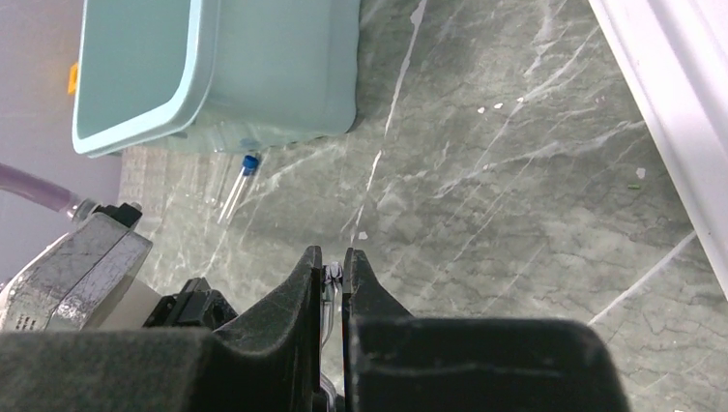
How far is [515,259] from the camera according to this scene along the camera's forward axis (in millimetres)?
237

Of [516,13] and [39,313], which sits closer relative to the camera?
[39,313]

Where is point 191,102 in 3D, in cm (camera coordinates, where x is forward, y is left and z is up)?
(20.5, 8.5, 5.1)

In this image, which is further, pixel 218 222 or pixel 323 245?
pixel 218 222

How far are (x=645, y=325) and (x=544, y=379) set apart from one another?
20.6 cm

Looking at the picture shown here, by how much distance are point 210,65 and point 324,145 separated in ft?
0.499

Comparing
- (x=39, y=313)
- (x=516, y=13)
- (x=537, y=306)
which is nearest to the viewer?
(x=39, y=313)

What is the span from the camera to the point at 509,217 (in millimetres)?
241

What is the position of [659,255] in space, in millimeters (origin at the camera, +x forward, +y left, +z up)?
(193, -135, -23)

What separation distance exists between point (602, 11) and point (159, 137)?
0.248 meters

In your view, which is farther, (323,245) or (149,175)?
(149,175)

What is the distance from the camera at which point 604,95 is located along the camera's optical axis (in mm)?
214

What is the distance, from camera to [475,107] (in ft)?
0.855

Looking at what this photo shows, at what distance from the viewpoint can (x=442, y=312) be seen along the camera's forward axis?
26.4cm

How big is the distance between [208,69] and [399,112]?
0.140m

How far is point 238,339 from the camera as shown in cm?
6.9

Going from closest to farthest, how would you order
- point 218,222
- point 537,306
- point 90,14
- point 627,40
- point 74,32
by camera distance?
point 627,40 < point 537,306 < point 90,14 < point 218,222 < point 74,32

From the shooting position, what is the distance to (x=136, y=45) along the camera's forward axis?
0.353 metres

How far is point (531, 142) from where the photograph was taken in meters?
0.236

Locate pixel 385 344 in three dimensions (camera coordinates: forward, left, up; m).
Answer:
(0.033, -0.002, -0.011)

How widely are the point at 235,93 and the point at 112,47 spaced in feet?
0.639

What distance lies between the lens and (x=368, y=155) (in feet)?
1.035

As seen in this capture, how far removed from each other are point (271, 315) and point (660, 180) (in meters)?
0.195
